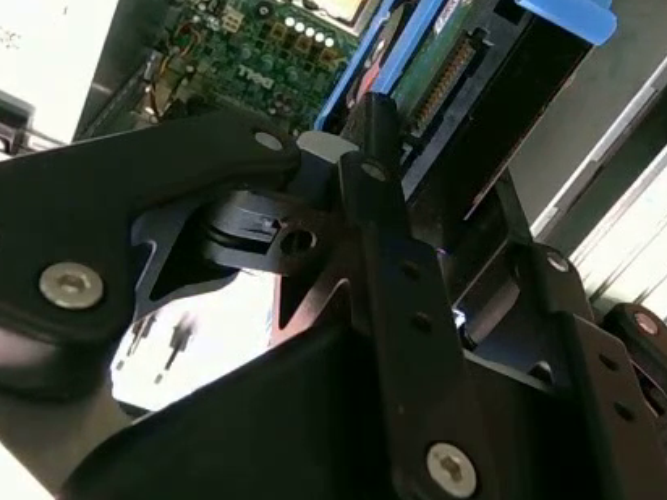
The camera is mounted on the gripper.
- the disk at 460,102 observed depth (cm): 13
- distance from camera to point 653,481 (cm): 8
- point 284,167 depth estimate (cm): 11
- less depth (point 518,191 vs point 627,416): point 627,416
